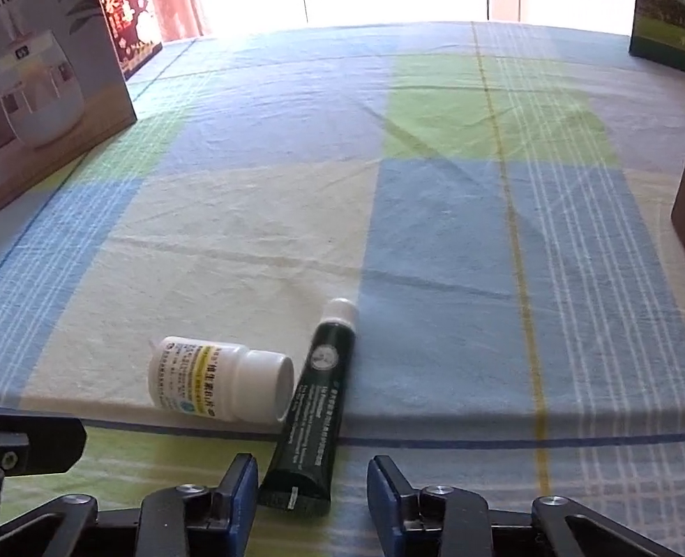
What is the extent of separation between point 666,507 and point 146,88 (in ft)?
1.587

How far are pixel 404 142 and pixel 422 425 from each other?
0.191 metres

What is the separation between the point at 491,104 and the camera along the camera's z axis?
345 millimetres

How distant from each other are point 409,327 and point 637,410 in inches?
3.86

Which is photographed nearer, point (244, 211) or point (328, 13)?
point (244, 211)

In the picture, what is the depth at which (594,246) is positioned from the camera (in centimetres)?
23.6

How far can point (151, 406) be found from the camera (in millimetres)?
194

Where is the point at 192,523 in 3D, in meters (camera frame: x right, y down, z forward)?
(-0.028, 0.046, 0.089)

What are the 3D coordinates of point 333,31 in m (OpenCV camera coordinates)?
(-0.006, -0.252, 0.489)

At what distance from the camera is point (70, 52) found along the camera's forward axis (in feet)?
1.019

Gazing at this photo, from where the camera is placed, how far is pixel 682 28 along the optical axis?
1.225ft

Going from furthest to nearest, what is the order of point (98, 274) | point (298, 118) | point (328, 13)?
point (328, 13) > point (298, 118) > point (98, 274)

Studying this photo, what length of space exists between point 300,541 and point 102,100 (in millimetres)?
340

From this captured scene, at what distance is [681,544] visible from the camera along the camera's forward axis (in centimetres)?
13.3

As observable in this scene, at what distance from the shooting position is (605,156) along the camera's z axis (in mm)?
293

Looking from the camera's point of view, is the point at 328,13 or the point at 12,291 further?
the point at 328,13

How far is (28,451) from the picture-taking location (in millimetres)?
119

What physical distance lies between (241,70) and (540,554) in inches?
17.32

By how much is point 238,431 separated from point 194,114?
0.275 metres

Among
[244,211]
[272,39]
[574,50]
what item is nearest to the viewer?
[244,211]

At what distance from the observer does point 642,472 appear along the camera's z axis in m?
0.155

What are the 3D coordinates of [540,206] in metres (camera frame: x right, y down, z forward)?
(0.104, -0.040, 0.260)

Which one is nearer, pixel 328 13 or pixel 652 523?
pixel 652 523
